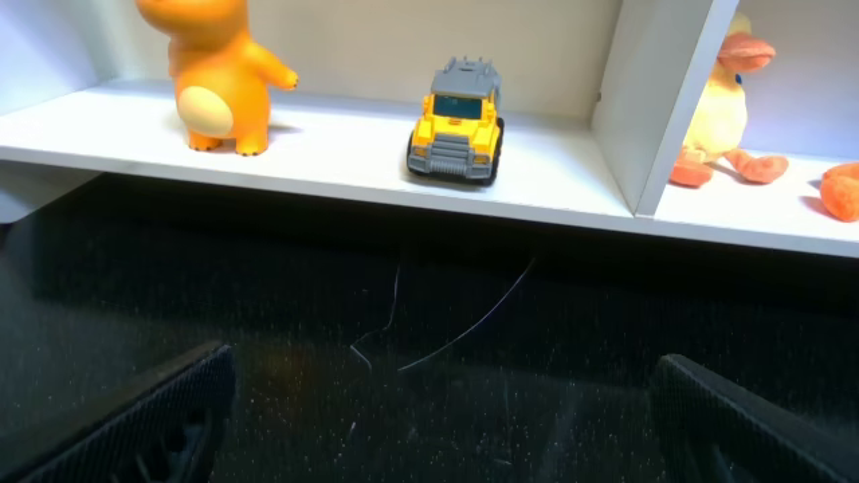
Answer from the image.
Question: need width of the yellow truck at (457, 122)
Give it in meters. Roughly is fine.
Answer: 0.06 meters.

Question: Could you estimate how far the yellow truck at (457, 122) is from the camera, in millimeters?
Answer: 284 millimeters.

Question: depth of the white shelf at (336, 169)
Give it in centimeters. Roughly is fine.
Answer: 32 centimeters.

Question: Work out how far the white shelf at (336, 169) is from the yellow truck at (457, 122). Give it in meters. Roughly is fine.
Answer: 0.10 meters.

